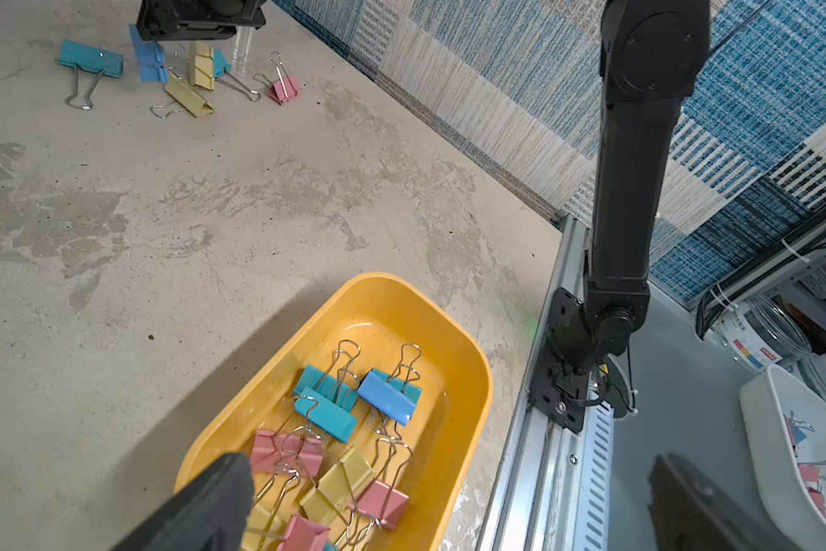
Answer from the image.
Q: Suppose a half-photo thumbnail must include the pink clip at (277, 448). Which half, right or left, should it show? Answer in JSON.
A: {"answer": "left"}
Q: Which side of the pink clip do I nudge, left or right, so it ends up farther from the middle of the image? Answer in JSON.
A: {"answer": "right"}
